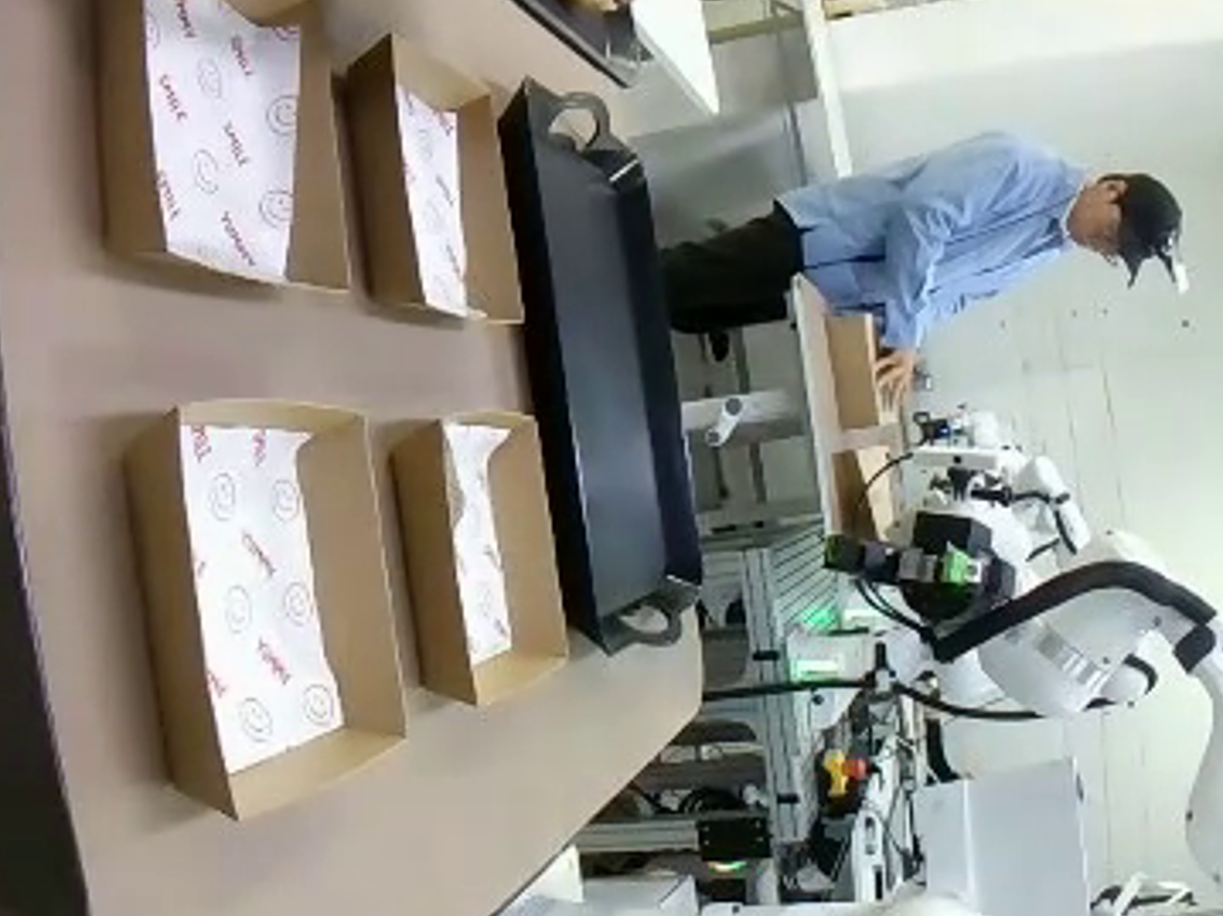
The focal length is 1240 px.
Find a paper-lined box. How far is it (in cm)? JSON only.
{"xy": [246, 611], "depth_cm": 47.5}
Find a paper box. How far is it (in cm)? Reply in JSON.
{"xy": [216, 120], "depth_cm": 47.3}
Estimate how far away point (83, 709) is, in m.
0.386
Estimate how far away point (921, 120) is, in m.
4.145
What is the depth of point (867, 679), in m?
2.716
